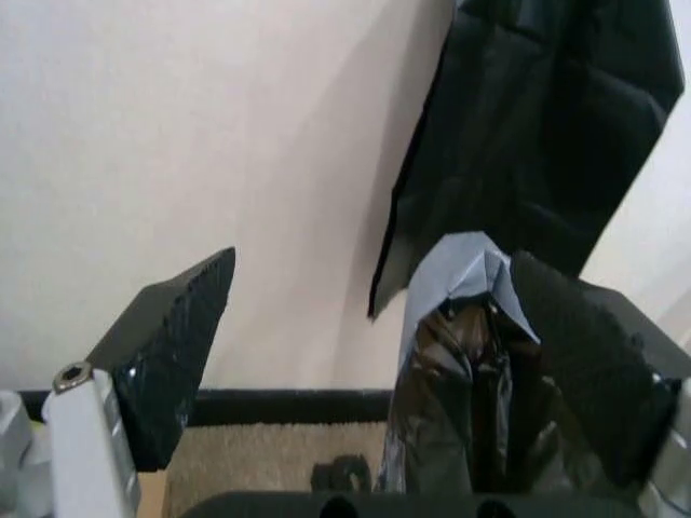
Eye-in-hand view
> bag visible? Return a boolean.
true
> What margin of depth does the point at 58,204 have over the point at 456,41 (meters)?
0.049
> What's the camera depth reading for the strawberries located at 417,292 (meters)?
no strawberries in view
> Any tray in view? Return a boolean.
false
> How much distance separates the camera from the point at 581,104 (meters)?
0.364
